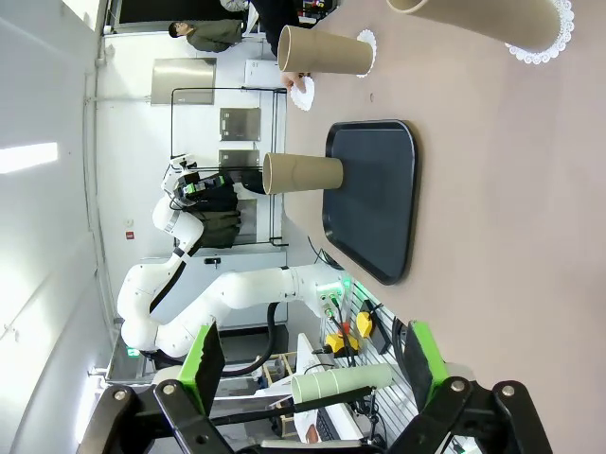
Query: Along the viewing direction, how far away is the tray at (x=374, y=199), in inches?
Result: 23.2 inches.
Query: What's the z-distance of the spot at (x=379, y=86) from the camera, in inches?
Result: 21.4 inches.
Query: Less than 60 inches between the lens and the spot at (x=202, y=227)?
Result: Yep.
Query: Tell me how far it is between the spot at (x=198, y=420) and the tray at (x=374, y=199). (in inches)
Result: 21.4 inches.
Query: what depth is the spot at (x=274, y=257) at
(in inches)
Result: 175.6 inches.
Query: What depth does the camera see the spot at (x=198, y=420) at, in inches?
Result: 3.3 inches.
